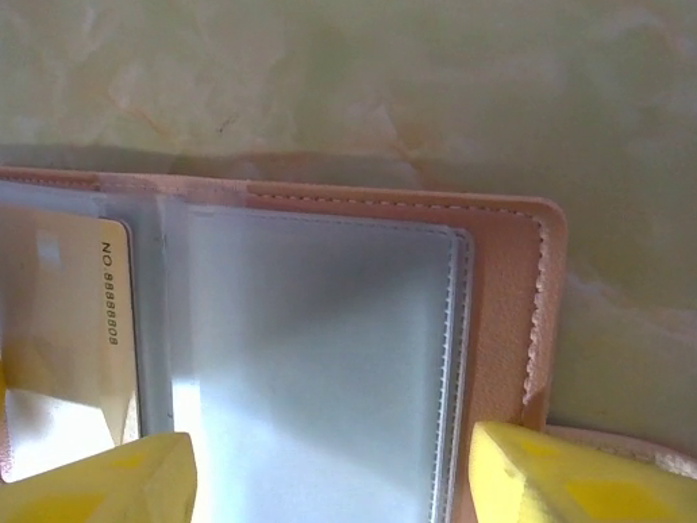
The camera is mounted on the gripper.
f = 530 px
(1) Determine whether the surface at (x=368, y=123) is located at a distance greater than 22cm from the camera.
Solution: No.
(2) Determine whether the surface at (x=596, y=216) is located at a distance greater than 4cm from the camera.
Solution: Yes.
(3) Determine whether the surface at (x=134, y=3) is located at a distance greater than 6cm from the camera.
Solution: Yes.
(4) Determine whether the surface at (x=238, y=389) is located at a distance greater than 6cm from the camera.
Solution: Yes.
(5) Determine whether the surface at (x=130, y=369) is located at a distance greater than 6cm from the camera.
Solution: Yes.
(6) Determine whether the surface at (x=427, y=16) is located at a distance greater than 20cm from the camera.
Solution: No.
